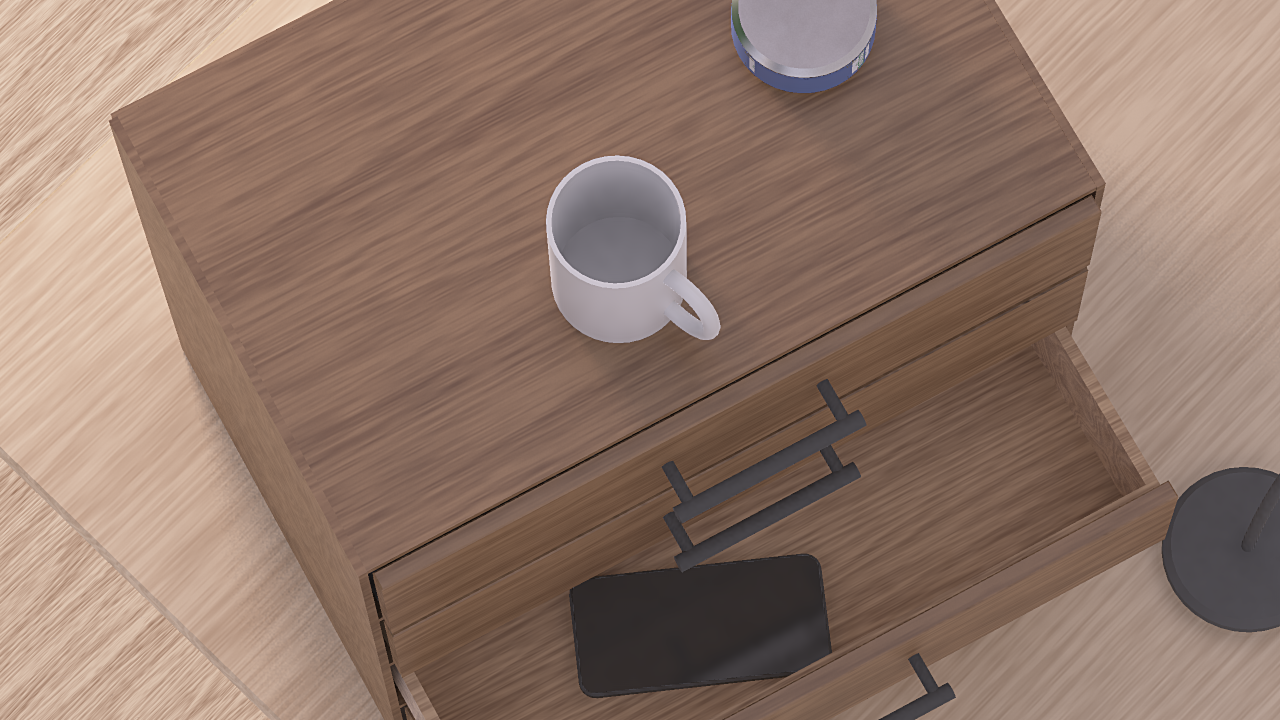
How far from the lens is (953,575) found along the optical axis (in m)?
3.297

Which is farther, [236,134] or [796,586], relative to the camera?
[796,586]

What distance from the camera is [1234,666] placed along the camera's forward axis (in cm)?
339.9

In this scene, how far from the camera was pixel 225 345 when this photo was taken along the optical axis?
10.016 ft

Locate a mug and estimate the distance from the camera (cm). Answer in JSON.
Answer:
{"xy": [622, 253], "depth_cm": 301.3}

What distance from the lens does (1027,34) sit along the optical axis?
139.03 inches

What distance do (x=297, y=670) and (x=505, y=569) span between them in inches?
14.92

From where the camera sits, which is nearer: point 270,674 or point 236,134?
point 236,134

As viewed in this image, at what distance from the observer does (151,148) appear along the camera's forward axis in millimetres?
3040

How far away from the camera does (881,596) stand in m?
3.293

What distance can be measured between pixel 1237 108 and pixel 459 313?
73.2cm

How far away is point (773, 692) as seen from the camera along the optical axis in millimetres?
3174

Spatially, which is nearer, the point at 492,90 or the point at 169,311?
the point at 492,90

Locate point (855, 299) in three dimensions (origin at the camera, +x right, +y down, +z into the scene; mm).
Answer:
(125, -35, 3008)

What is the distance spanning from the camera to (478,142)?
119.64 inches

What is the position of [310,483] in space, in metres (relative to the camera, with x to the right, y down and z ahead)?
(-0.189, 0.071, 2.978)

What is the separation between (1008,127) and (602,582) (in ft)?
1.457

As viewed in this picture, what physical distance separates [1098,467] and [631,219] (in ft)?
1.466
